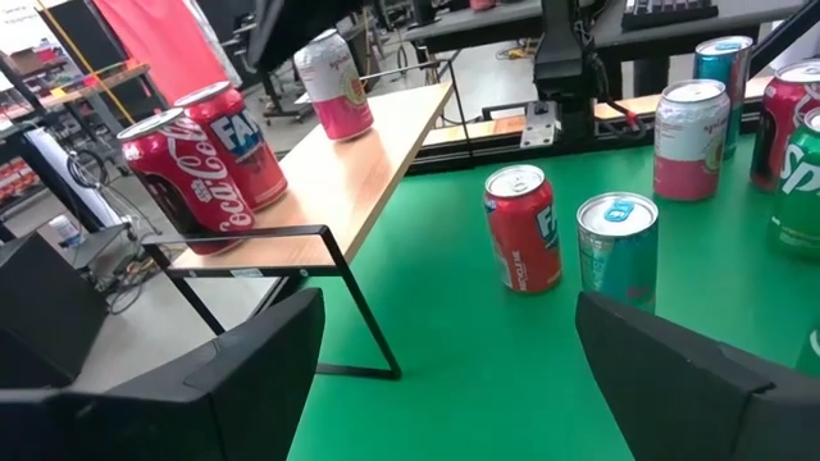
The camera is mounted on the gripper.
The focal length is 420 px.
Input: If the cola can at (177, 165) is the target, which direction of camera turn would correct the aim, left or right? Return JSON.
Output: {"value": "left"}
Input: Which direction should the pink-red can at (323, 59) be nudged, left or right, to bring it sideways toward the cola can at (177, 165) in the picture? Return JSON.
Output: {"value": "left"}
